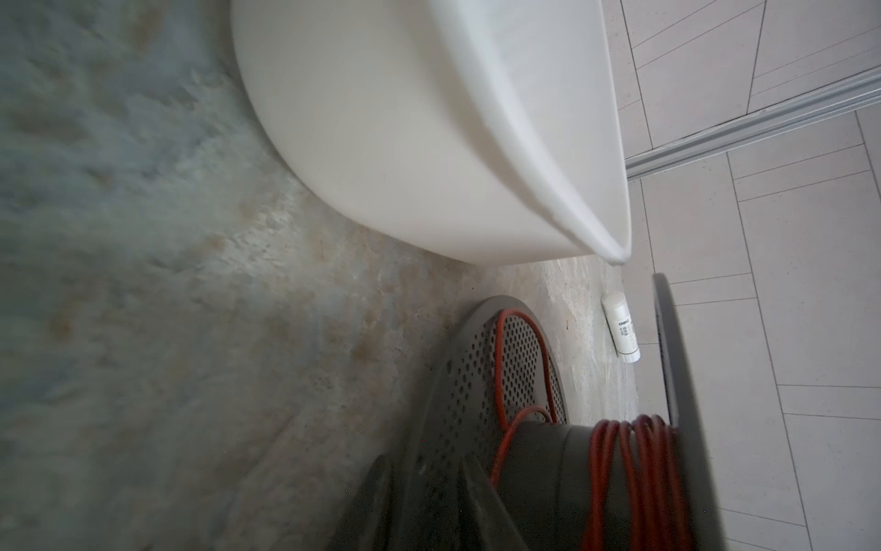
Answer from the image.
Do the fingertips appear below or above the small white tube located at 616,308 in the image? Below.
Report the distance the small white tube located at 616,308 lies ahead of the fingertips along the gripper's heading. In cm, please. 25.4 centimeters.
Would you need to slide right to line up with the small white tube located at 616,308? Yes.
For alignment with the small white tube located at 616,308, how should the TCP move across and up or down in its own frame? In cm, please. Right 23.1 centimeters / down 9.1 centimeters.
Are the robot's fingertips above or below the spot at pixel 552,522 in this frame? Above.
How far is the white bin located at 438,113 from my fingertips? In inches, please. 3.5 inches.
